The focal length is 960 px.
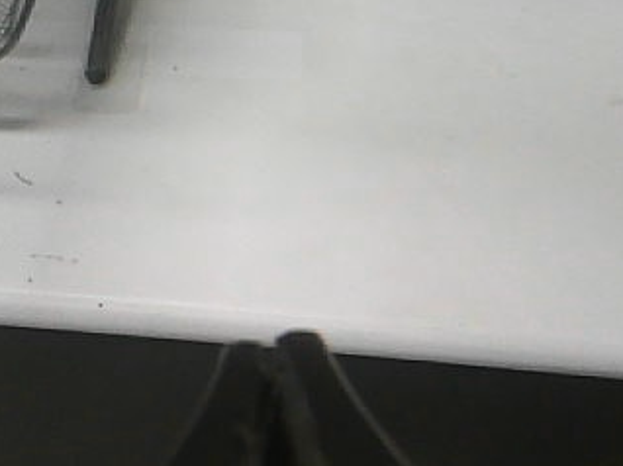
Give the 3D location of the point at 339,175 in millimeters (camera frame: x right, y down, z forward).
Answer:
(13, -26, 426)

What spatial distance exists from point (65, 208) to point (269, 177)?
0.090 m

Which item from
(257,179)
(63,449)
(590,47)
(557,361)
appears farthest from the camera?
(63,449)

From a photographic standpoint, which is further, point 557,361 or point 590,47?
point 590,47

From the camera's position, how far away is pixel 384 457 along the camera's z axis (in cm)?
8.7

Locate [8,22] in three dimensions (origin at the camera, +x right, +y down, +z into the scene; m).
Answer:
(-0.126, -0.087, 0.391)

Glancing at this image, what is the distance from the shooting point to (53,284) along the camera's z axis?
0.399m

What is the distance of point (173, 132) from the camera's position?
1.423 feet

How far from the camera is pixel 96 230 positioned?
1.347ft

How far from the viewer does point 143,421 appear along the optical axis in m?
1.115

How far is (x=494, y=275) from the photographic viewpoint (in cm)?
40.6

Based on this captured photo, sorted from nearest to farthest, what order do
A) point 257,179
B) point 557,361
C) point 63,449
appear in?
point 557,361 < point 257,179 < point 63,449

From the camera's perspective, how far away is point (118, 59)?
45.2 cm

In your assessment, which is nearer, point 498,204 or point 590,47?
point 498,204

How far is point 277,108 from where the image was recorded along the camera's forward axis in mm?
441

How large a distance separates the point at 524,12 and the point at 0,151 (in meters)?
0.257

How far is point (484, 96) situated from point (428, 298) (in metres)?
0.106

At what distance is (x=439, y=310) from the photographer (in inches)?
15.66

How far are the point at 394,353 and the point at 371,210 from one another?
0.063m

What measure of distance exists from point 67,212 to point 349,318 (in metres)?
0.129

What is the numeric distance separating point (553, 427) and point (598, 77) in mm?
699

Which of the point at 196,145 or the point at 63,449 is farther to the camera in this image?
the point at 63,449

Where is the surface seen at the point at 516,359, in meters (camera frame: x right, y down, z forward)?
(0.081, 0.049, 0.393)
